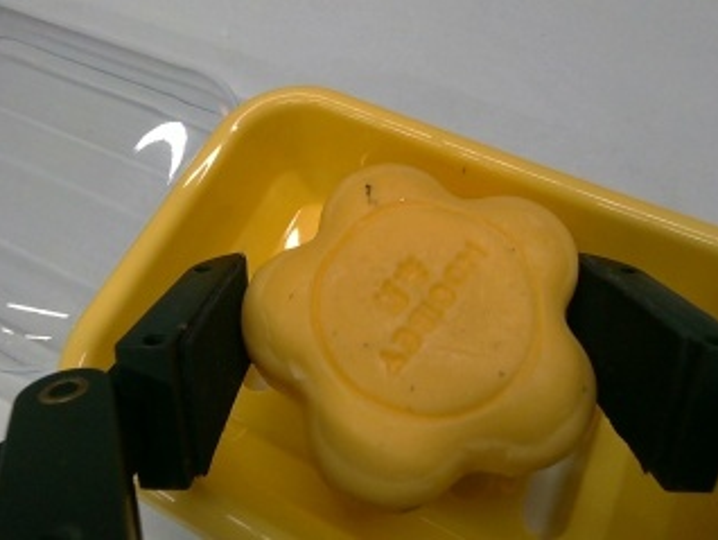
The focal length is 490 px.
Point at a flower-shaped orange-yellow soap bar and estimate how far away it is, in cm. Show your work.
Position in the image: (407, 331)
Edge pixels: (372, 168), (463, 474)
Span in the image = √((463 − 372)² + (474 − 168)²) = 319 px
Actual span ≈ 5.6 cm
Distance from the camera = focal length × actual span / span in the image = 490 × 5.6 / 319 = 8.6 cm
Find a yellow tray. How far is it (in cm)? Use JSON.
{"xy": [303, 134], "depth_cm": 12.0}
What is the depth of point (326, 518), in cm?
10.4
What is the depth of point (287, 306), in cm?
8.5
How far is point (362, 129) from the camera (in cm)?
11.3
